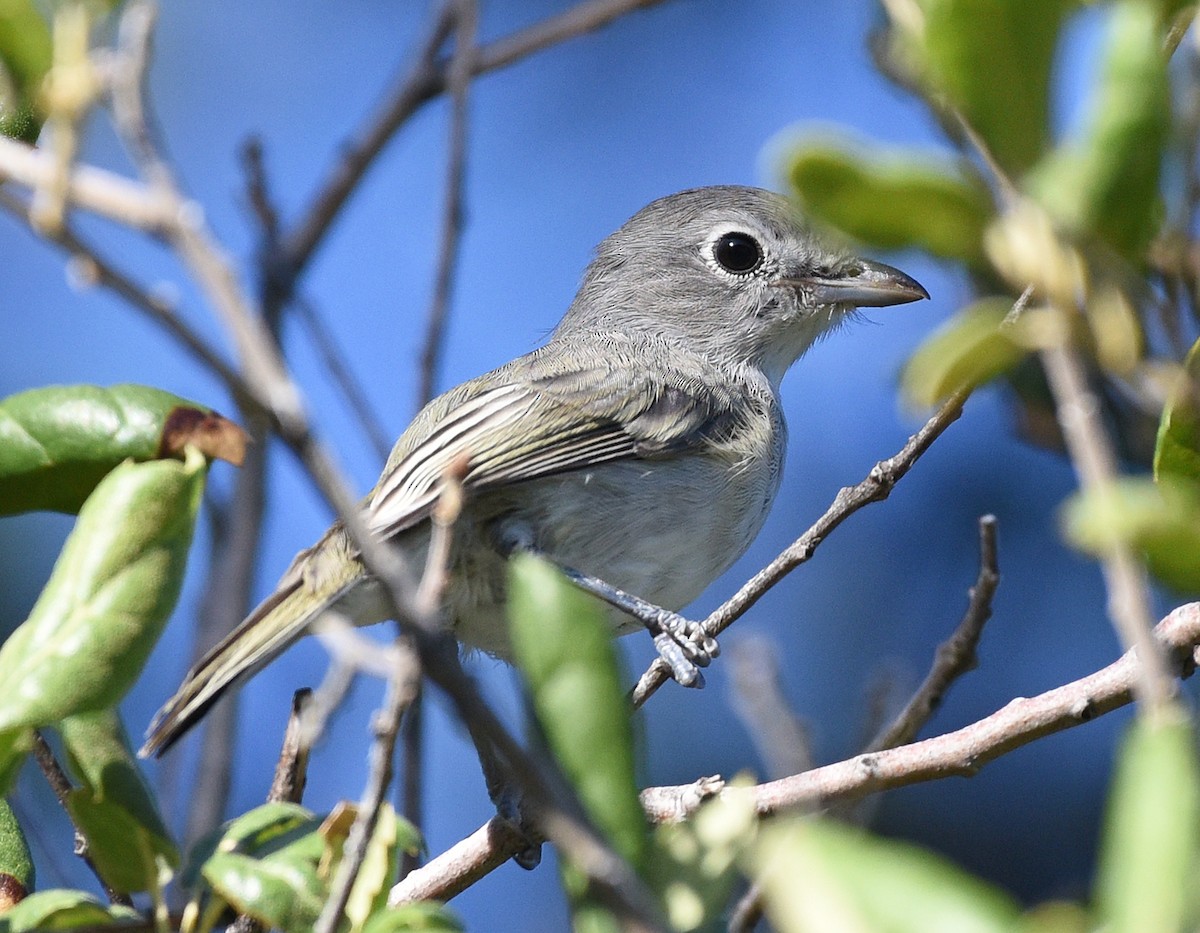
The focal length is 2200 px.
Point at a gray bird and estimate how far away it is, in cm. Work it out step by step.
Location: (598, 438)
Edges: (142, 750), (856, 258)
Size in pixels = √((856 − 142)² + (750 − 258)²) = 867 px
Real size ≈ 9.9 cm
Distance from the camera = focal length × real size ÷ size in pixels = 2200 × 9.9 ÷ 867 = 25.1 cm
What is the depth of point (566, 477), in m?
0.24
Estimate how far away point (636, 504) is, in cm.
24.6
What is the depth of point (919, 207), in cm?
12.1
